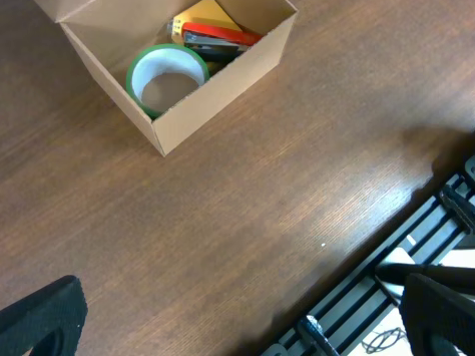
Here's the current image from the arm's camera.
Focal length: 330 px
Q1. quick one: does the box seen at (113, 24) move right or left to get to the yellow notepad seen at (204, 13)?
A1. right

Q2. Based on the image, should the gripper go left or right to retreat from the green tape roll seen at (169, 58)?
A2. right

